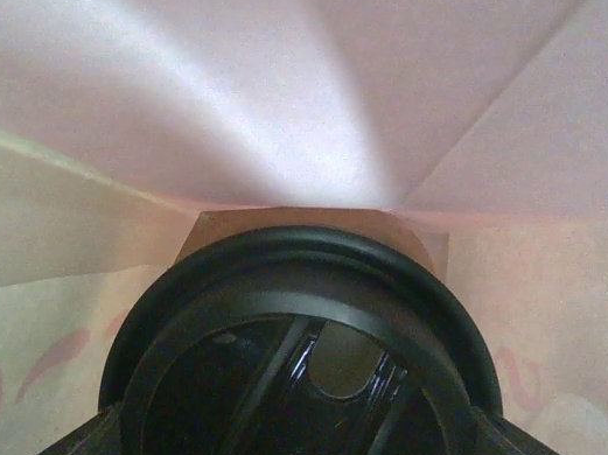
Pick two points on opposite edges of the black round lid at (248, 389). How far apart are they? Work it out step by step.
Actual size: about 9.0 cm
Edges: (102, 389), (498, 389)
Apparent size = 498 - 102 = 396 px
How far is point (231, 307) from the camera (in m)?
0.084
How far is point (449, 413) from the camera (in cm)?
8.5
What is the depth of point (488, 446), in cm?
7.4
